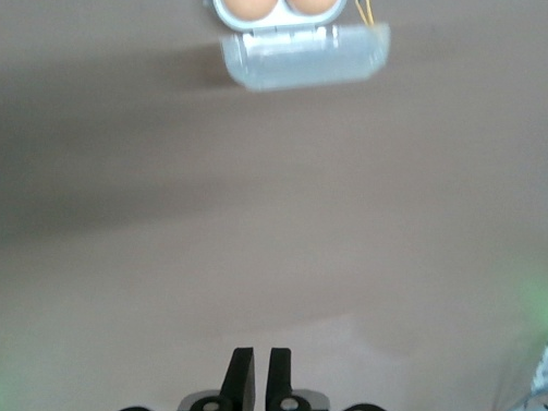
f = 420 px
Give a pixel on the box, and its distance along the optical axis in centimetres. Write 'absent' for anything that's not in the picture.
278,14, 31 cm
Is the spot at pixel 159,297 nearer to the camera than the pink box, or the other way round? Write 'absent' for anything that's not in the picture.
absent
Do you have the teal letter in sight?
nope
